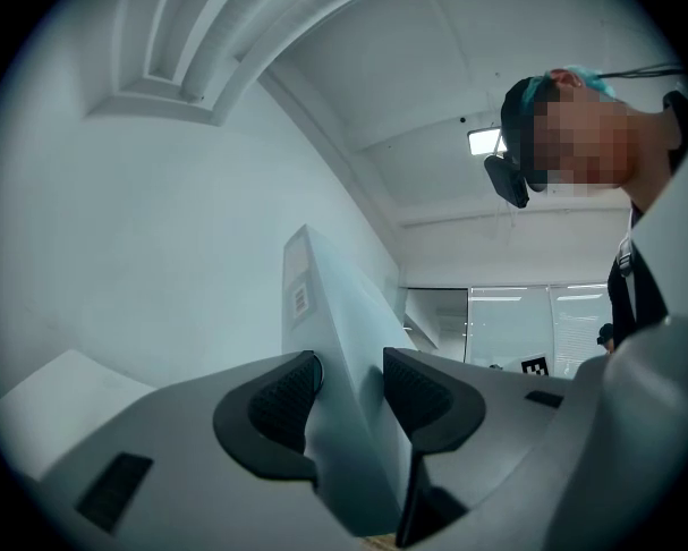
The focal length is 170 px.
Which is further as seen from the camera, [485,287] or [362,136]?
[485,287]

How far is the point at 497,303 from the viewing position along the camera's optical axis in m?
1.449

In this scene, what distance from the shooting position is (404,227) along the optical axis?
86.26 inches

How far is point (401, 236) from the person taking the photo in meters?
2.126

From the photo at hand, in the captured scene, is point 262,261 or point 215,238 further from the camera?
point 262,261

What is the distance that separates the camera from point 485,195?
1406 mm

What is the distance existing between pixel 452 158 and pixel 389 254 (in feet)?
3.841

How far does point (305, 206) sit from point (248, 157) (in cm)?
39.6

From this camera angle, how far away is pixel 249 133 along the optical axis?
0.618 meters

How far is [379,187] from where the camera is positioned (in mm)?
1692

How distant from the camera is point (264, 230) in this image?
0.760 meters

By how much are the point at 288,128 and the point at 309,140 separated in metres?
0.198

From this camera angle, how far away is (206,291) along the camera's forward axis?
58.1 centimetres

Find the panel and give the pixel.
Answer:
[333, 321]

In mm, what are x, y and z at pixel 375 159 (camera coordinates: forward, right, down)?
(1501, 314, -1174)

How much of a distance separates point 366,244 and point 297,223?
2.273ft

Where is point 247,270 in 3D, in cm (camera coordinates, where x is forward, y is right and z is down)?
(71.1, -43.0, -2.1)

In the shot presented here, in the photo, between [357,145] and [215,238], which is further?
[357,145]
